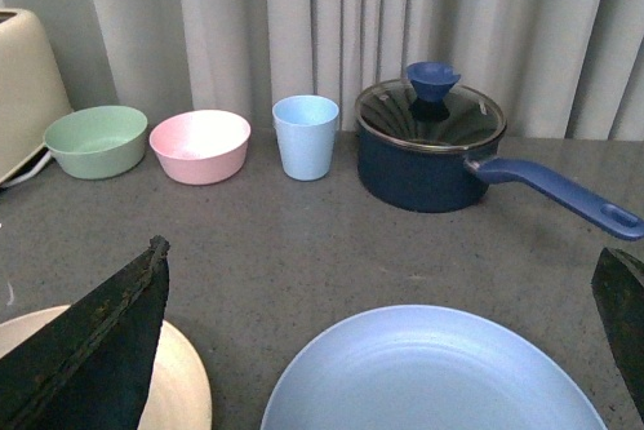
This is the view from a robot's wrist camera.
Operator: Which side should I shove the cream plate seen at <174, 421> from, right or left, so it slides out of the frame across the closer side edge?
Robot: right
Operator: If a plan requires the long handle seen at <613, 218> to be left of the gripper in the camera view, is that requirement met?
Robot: no
